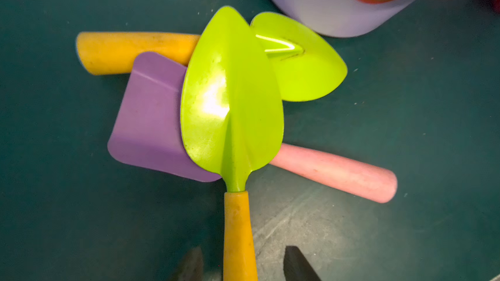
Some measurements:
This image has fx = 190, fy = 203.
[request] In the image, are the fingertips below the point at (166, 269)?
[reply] No.
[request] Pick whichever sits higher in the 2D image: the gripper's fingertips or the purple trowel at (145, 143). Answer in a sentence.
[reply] The purple trowel at (145, 143) is higher in the 2D image.
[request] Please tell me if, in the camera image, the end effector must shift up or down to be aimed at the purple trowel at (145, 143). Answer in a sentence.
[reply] In this camera frame, the fingers aim at the purple trowel at (145, 143) once they move up.
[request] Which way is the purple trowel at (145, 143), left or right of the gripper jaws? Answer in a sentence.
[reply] From the hand's current position, the purple trowel at (145, 143) is to the left.
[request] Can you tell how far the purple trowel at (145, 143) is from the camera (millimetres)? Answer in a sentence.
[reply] Seen from the camera, the purple trowel at (145, 143) lies at a depth of 103mm.
